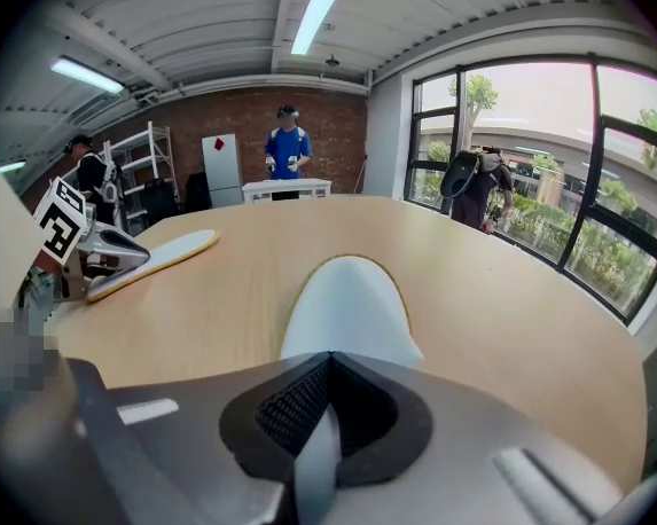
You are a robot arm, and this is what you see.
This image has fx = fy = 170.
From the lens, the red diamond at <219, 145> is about 7 feet away.
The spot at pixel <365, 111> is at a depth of 9 feet.
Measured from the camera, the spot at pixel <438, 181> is 7 feet away.
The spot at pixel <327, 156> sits 10 feet from the camera.
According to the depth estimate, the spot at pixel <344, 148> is 10 feet from the camera.
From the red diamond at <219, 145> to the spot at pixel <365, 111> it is 9 feet.
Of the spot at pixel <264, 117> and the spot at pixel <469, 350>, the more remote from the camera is the spot at pixel <264, 117>.
